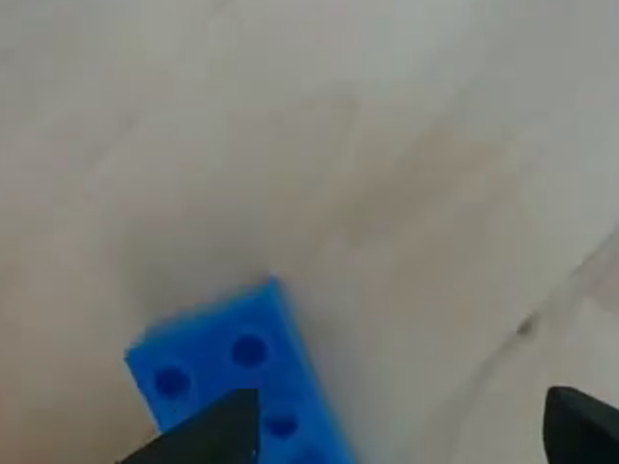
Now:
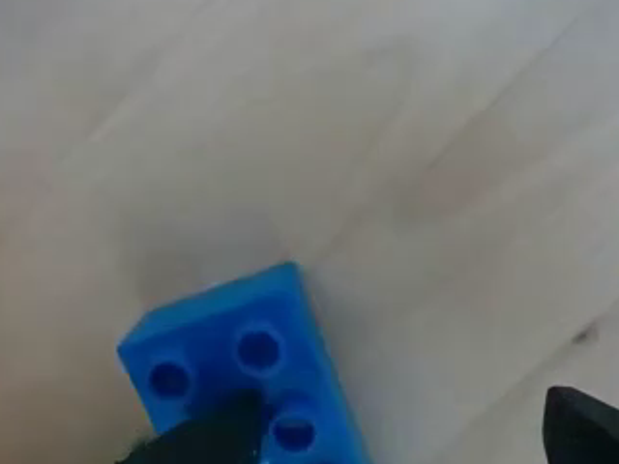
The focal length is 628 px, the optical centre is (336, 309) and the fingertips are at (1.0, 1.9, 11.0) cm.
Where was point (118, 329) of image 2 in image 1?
[123, 342]
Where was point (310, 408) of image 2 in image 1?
[294, 400]
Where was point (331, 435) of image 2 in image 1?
[314, 424]
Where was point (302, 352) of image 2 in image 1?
[287, 352]
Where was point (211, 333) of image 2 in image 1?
[207, 339]
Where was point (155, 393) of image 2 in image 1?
[160, 394]
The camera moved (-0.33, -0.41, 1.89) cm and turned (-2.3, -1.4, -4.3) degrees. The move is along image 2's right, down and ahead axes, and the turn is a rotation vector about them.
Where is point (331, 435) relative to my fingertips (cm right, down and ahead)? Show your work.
In image 1: (314, 424)
Lens distortion: small
Without the rotation = (314, 424) rotated by (2.3, 1.4, 4.3) degrees = (322, 397)
Parallax in y = 397 - 435 = -38 px
Pixels from centre = 397 - 309 = 88 px
Depth = (focal length * move down - pixels from centre * move ahead) / parallax = (628 * (-0.41) - 88 * 1.89) / (-38) = (-257.48 - 166.32) / (-38) = -423.8 / (-38) = 11.2 cm
Right of the camera = (x - centre x) * depth / focal length = (331 - 336) * 11.2 / 628 = -0.1 cm
Down from the camera = (y - centre y) * depth / focal length = (435 - 309) * 11.2 / 628 = 2.2 cm
From the fingertips = (right, down, depth) - fingertips = (-0.1, 2.2, 11.2) - (1.0, 1.9, 11.0) = (-1.1, 0.3, 0.2) cm
Between the fingers? yes
